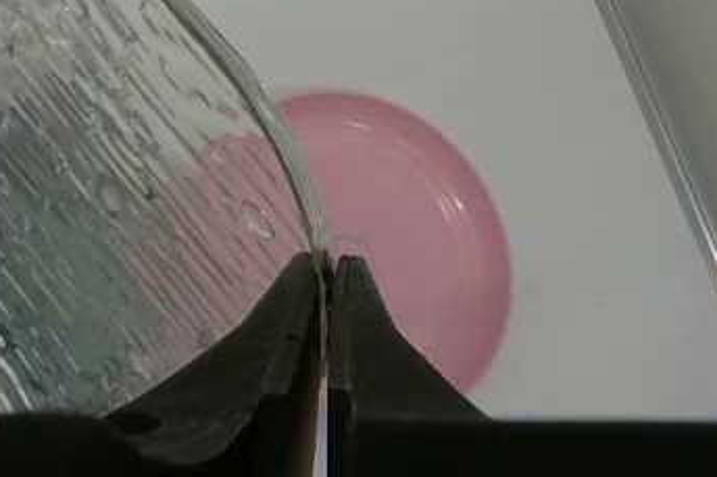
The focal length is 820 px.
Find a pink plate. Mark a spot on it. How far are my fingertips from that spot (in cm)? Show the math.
Where the fingertips would meet: at (328, 276), depth ≈ 14.9 cm
Pink plate: at (409, 207), depth ≈ 50.6 cm
Forward = object depth - fingertip depth = 50.6 - 14.9 = 35.7 cm
Right of the fingertips ≈ 3.6 cm
Down from the fingertips ≈ 0.3 cm
Total distance = sqrt(forward^2 + right^2 + down^2) = sqrt(35.7^2 + 3.6^2 + 0.3^2) = 35.9 cm
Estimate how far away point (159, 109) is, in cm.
16.8
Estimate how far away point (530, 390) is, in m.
0.504
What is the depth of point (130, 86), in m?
0.168
